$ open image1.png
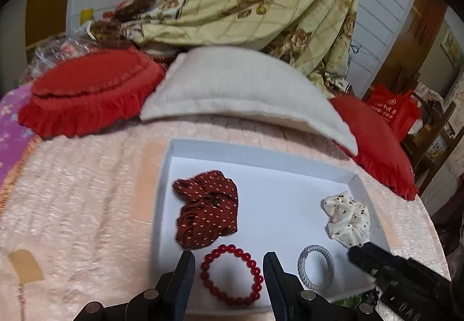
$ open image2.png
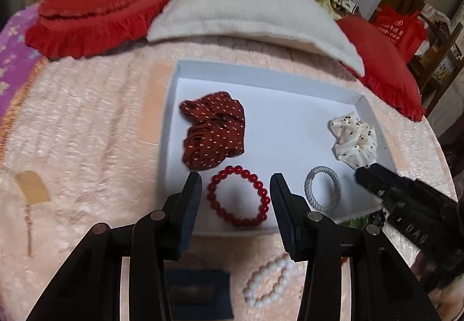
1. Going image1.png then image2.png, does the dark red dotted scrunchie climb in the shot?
yes
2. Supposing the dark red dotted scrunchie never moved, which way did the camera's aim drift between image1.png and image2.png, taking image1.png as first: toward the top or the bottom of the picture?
the bottom
